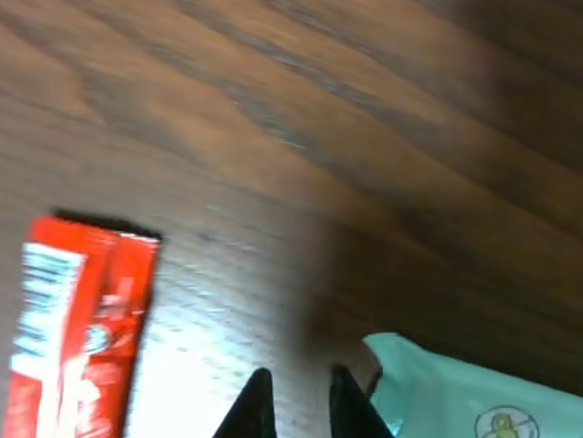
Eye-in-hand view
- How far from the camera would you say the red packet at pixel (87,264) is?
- 5 in
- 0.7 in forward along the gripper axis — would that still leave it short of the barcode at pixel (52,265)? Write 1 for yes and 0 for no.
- 1
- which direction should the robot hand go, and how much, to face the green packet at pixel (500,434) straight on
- 2 in to the right; 1 in down
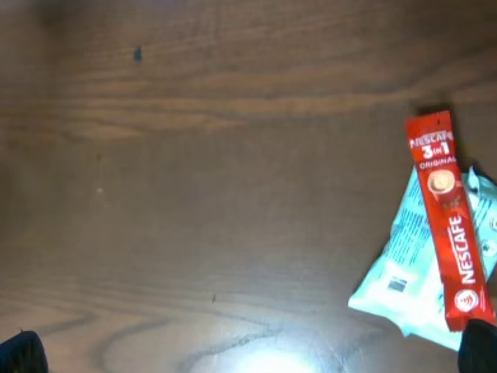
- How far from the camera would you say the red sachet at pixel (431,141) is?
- 12 in
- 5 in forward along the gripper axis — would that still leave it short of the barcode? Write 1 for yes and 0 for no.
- 1
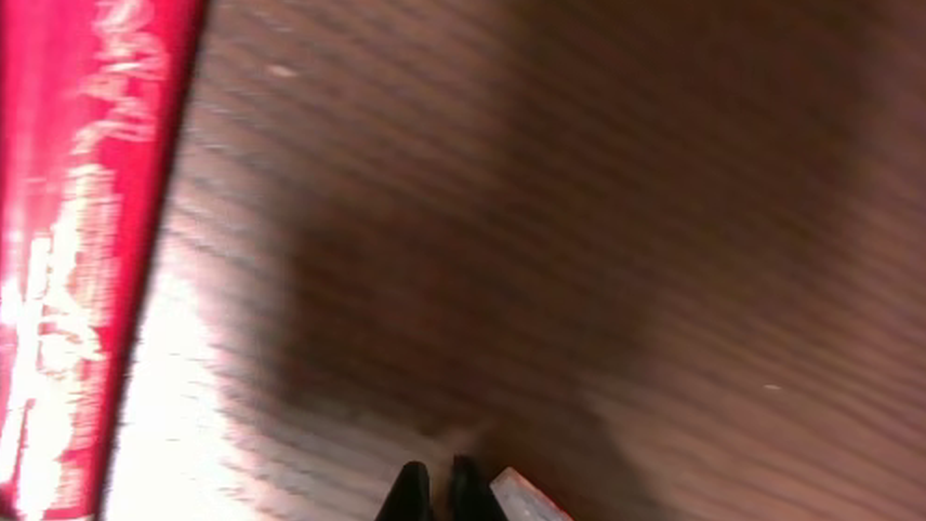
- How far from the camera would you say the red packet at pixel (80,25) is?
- 3 in
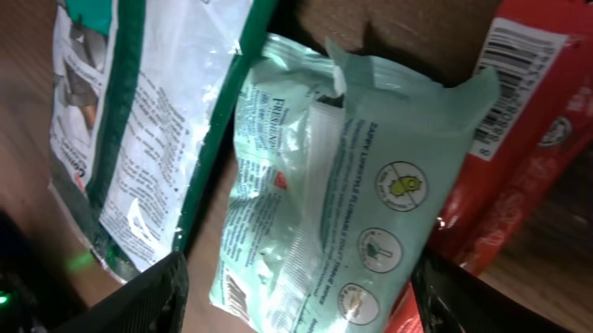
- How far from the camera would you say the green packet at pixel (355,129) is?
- 3 in
